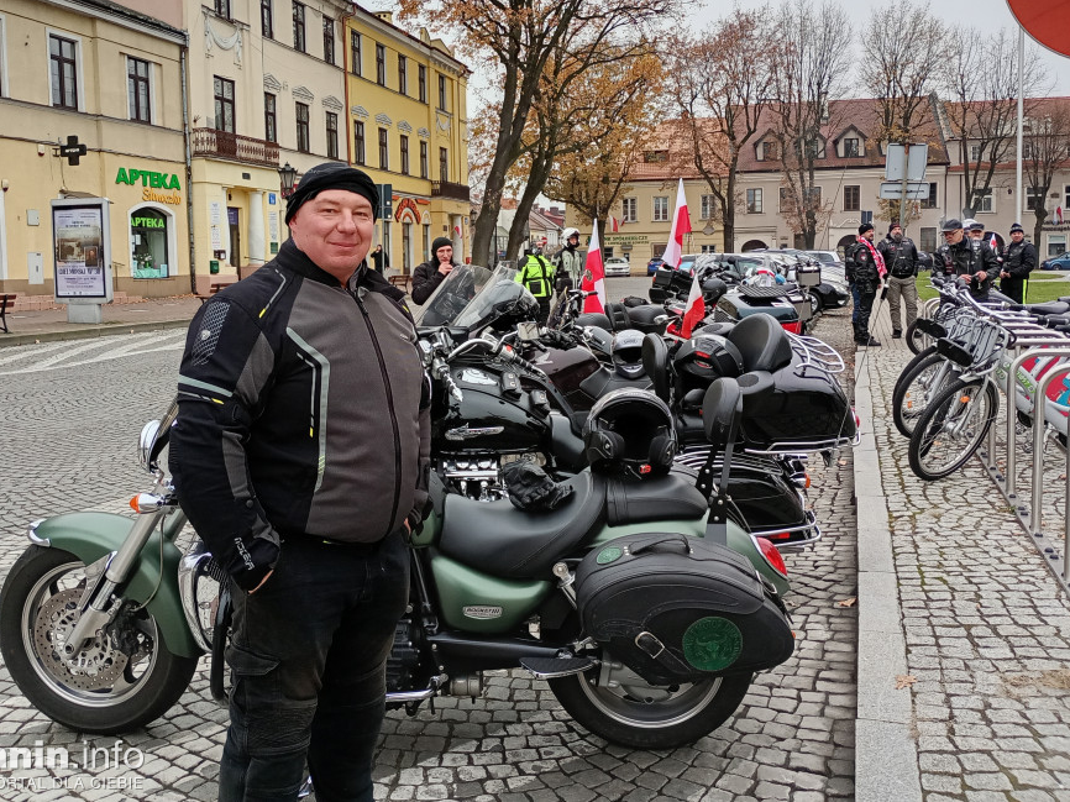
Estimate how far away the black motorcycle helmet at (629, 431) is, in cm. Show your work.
Endpoints: (583, 434), (676, 434)
True size ≈ 31.1 cm
Apparent size = 676 − 583 = 93 px
Focal length ≈ 930 px
Depth = focal length × true size / apparent size = 930 × 31.1 / 93 = 311.0 cm
